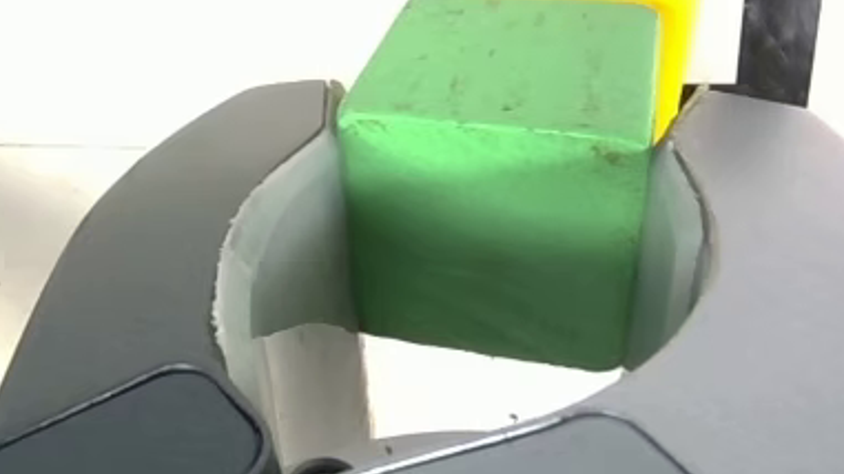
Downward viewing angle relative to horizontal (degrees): 56
